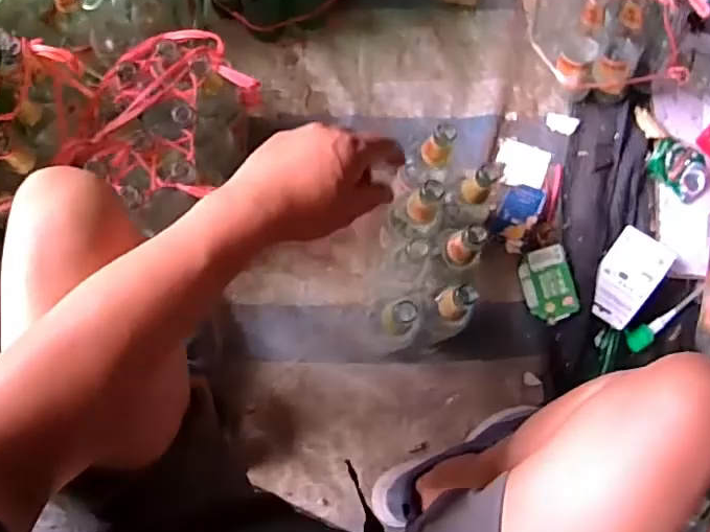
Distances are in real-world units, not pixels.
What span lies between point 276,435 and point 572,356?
45.3 cm

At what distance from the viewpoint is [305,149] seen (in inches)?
18.02

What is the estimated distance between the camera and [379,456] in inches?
35.27

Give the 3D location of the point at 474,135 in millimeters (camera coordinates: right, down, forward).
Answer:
(193, -200, 995)

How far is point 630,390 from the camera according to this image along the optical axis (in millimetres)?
476

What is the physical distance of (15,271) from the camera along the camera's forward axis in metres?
0.426

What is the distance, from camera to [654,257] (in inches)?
37.06

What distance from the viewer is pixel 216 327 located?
85.5cm

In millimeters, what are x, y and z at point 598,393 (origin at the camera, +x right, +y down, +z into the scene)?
(212, 111, 519)

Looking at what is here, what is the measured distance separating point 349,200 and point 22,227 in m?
0.246

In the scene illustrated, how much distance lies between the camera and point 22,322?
1.378ft

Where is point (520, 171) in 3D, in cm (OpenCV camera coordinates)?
(26.5, -14.0, 98.8)

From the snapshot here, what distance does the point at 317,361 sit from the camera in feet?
3.028

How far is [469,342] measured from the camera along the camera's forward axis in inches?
36.61
